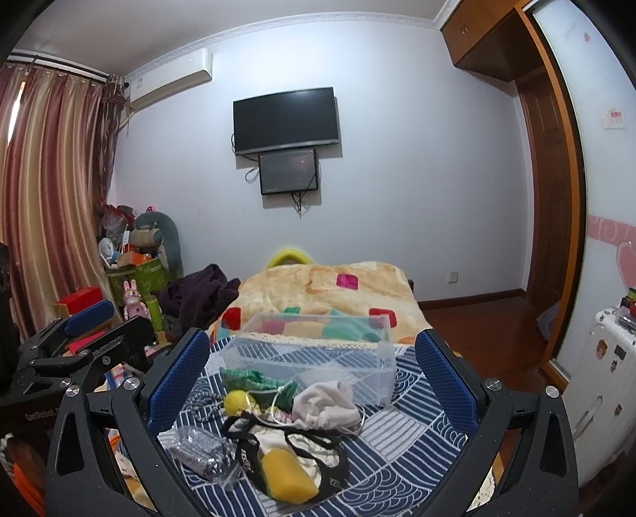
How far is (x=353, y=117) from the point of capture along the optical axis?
145.9 cm

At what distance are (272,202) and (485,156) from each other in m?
1.700

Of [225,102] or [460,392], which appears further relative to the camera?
[225,102]

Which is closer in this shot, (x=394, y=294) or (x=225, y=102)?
(x=394, y=294)

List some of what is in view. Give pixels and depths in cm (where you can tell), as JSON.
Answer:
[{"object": "white cloth", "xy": [326, 405], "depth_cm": 25.6}, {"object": "blue-and-white patterned cover", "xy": [405, 429], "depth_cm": 24.6}, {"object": "white suitcase", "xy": [604, 377]}, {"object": "yellow sponge", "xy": [287, 473], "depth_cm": 16.9}, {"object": "plush beige blanket", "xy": [318, 286], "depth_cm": 89.8}, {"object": "yellow felt ball", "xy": [235, 400], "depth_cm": 27.7}]

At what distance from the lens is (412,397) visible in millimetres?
298

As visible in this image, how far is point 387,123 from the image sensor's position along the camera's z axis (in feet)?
4.758

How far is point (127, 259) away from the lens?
4.365ft

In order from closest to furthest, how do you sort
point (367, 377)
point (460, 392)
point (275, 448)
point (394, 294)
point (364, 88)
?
1. point (460, 392)
2. point (275, 448)
3. point (367, 377)
4. point (394, 294)
5. point (364, 88)

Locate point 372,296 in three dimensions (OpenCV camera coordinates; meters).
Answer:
(0.214, 0.112, 0.833)

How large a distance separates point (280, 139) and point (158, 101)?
127.5 centimetres

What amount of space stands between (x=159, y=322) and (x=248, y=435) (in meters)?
1.040

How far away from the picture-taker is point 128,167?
1.633m

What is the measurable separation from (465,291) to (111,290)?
2.801 m

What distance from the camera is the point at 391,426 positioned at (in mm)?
255

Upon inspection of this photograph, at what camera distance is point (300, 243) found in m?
1.718

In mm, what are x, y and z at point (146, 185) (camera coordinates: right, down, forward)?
(-1396, -675, 1664)

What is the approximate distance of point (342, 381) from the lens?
295mm
